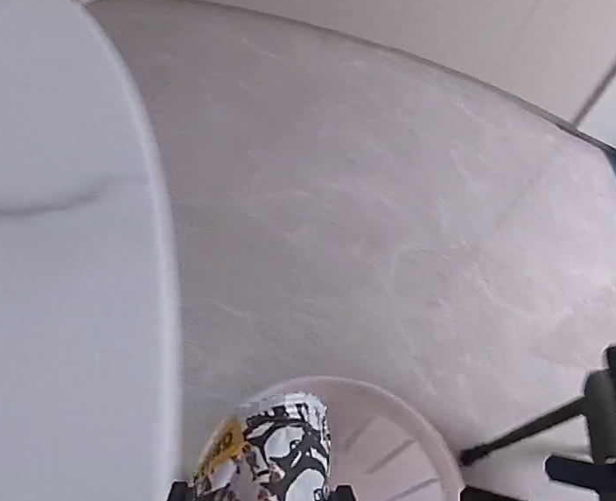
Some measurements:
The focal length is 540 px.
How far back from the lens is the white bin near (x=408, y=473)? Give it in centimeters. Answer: 55 cm.
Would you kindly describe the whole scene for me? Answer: A patterned package is at the bottom of the view, over a round, pale container on a light, marbled floor. A smooth surface with a curved edge fills the left side. Dark legs or supports of some piece of equipment or furniture are visible at the lower right.
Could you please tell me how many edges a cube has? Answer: Twelve edges.
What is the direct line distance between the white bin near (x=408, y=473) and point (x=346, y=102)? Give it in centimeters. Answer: 140 cm.
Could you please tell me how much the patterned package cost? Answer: The photo can't show that.
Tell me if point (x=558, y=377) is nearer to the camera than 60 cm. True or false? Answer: False.
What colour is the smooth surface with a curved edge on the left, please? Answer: It is mostly white, with a grey streak.
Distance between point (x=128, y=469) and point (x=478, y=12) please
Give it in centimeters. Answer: 192 cm.
